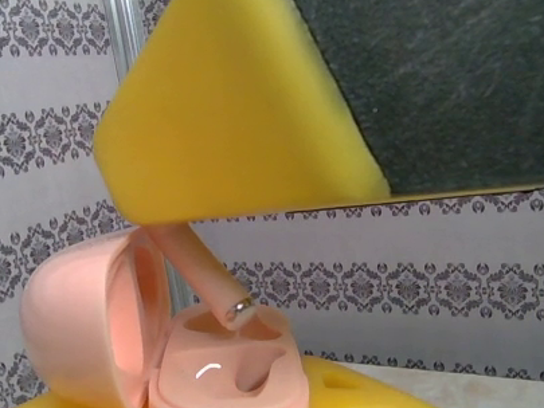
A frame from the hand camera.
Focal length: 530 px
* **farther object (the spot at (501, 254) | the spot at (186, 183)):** The spot at (501, 254)
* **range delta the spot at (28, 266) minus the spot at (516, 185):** 542 mm
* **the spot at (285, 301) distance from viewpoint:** 774 mm
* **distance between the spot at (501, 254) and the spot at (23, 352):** 567 mm
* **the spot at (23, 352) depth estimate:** 587 mm
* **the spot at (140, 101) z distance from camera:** 67 mm
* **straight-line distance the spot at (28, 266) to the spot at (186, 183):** 606 mm
